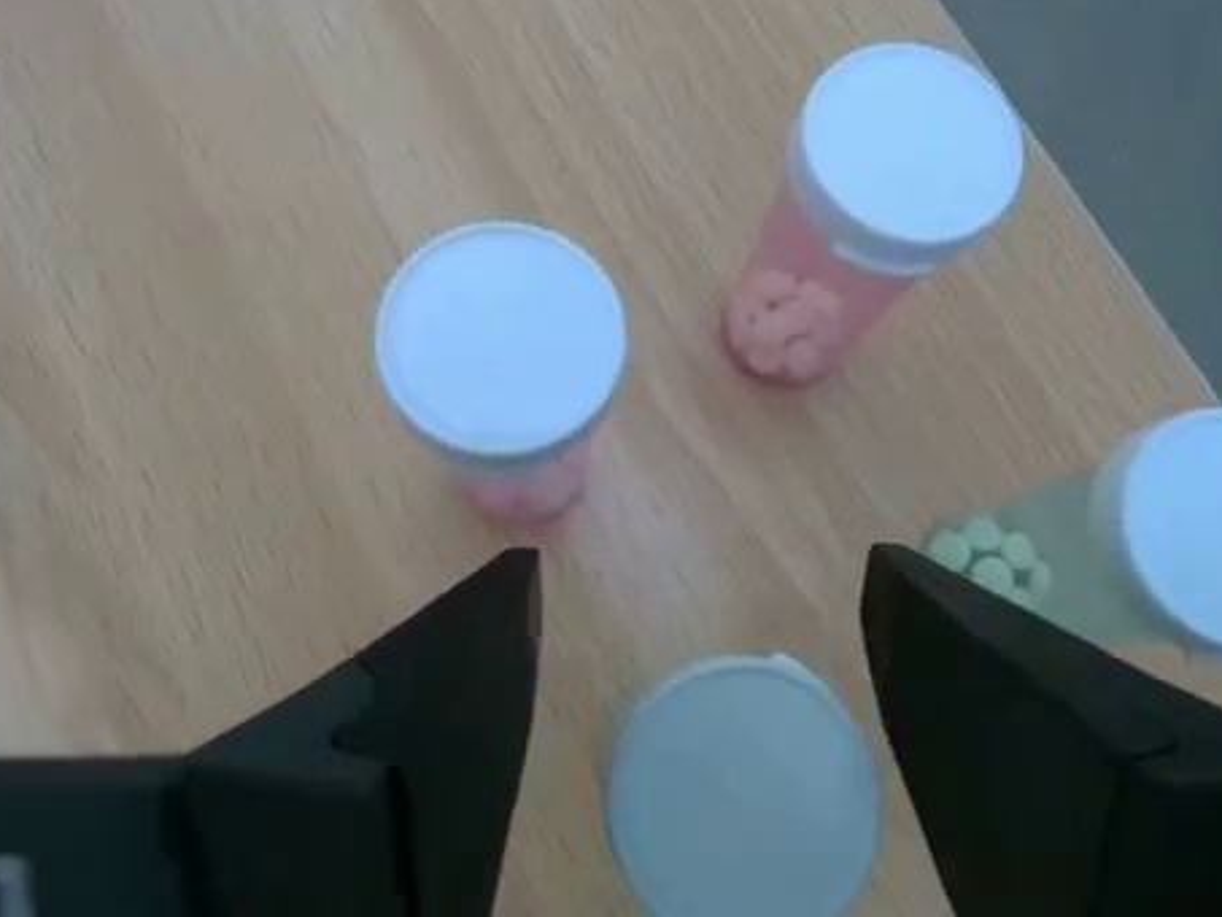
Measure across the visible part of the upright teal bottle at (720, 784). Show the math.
Real size ≈ 2.6 cm
Opposite edges: (608, 784), (878, 784)
Size in the image = 878 - 608 = 270 px
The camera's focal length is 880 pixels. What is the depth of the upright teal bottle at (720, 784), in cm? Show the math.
Depth = focal length × real size / size in the image = 880 × 2.6 / 270 = 8.5 cm
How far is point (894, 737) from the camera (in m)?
0.098
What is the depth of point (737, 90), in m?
0.171
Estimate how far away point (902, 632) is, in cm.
9.6
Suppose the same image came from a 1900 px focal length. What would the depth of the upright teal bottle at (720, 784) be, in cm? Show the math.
Depth = focal length × real size / size in the image = 1900 × 2.6 / 270 = 18.3 cm
